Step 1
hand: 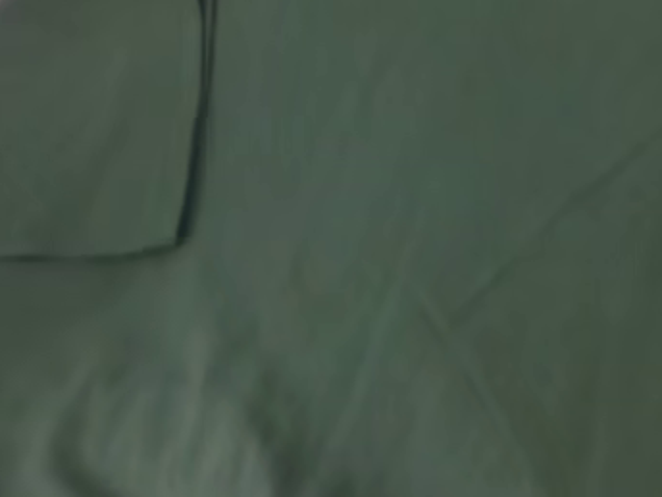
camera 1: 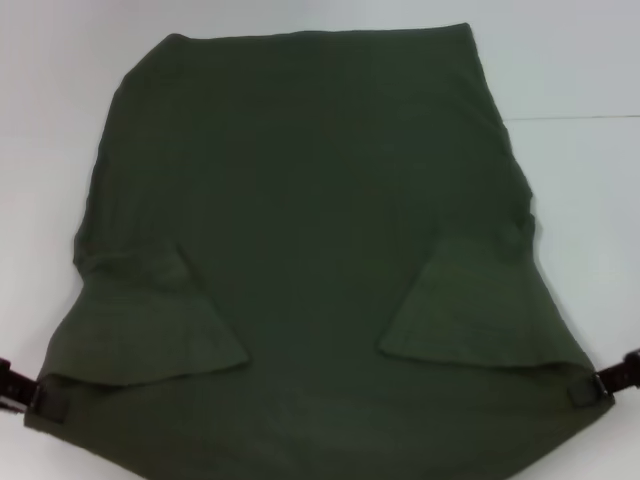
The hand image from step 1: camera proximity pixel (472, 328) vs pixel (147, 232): Pixel (472, 328)
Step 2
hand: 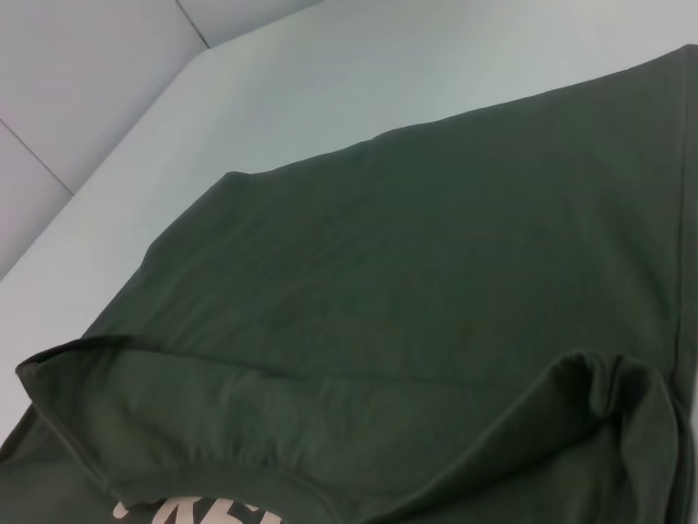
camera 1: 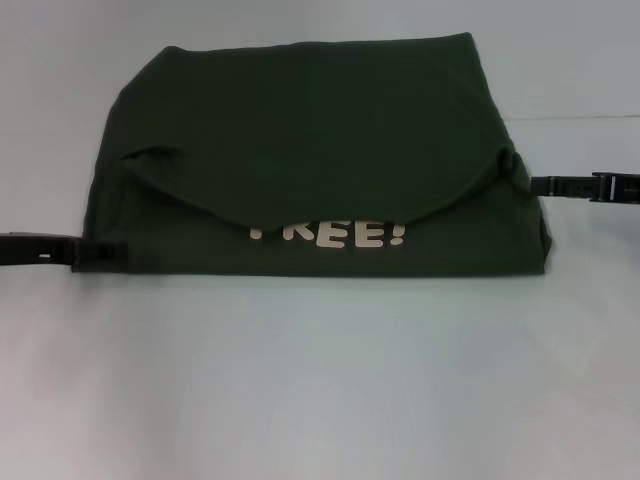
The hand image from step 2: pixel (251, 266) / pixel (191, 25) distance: 71.5 cm
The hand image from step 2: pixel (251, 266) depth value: 53.9 cm
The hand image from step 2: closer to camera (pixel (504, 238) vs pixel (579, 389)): Pixel (579, 389)
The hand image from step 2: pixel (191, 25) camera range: 110.4 cm
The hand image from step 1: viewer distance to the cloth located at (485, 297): 30.9 cm
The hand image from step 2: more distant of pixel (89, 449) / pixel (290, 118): Pixel (290, 118)
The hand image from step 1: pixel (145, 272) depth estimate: 42.7 cm
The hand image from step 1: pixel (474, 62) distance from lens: 33.7 cm
